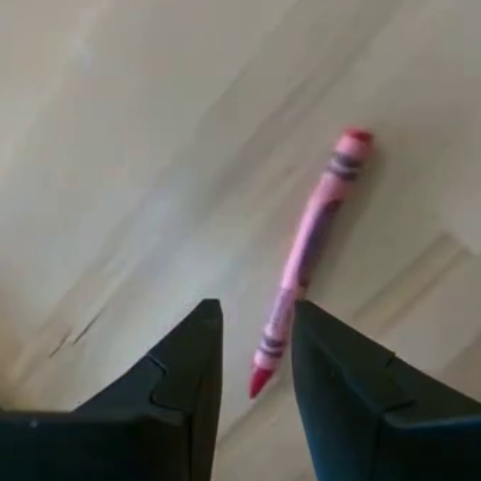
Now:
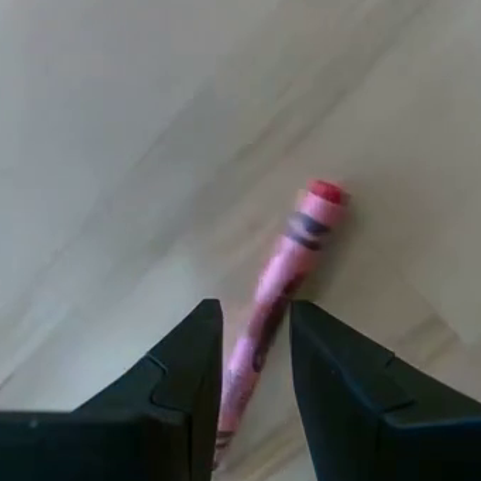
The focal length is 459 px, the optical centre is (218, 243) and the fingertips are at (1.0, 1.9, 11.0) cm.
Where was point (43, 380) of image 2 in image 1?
[126, 313]
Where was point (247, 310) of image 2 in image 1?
[296, 232]
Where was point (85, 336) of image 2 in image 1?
[161, 272]
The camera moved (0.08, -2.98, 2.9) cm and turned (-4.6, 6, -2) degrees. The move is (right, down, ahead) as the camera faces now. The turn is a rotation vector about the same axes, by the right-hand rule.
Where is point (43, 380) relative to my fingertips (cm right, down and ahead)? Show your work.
In image 1: (126, 313)
Lens distortion: small
Without the rotation = (126, 313) rotated by (4.6, -6, 2) degrees = (74, 273)
Disparity in y = 273 - 380 = -107 px
Pixels from centre = 273 - 243 = 30 px
Depth = (focal length · move down - pixels from centre · move ahead) / disparity = (459 · (-2.98) - 30 · 2.9) / (-107) = (-1367.82 - 87) / (-107) = -1454.82 / (-107) = 13.6 cm
Right of the camera = (x - centre x) · depth / focal length = (43 - 218) · 13.6 / 459 = -5.2 cm
Down from the camera = (y - centre y) · depth / focal length = (380 - 243) · 13.6 / 459 = 4.1 cm
Offset = (right, down, depth) - fingertips = (-5.2, 4.1, 13.6) - (1.0, 1.9, 11.0) = (-6.2, 2.2, 2.6) cm
Between the fingers? no
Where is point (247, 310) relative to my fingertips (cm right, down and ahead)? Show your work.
In image 1: (296, 232)
Lens distortion: small
Without the rotation = (296, 232) rotated by (4.6, -6, 2) degrees = (248, 197)
Disparity in y = 197 - 310 = -113 px
Pixels from centre = 197 - 243 = -46 px
Depth = (focal length · move down - pixels from centre · move ahead) / disparity = (459 · (-2.98) - (-46) · 2.9) / (-113) = (-1367.82 - (-133.4)) / (-113) = -1234.42 / (-113) = 10.9 cm
Right of the camera = (x - centre x) · depth / focal length = (247 - 218) · 10.9 / 459 = 0.7 cm
Down from the camera = (y - centre y) · depth / focal length = (310 - 243) · 10.9 / 459 = 1.6 cm
Offset = (right, down, depth) - fingertips = (0.7, 1.6, 10.9) - (1.0, 1.9, 11.0) = (-0.3, -0.3, -0.1) cm
Between the fingers? yes
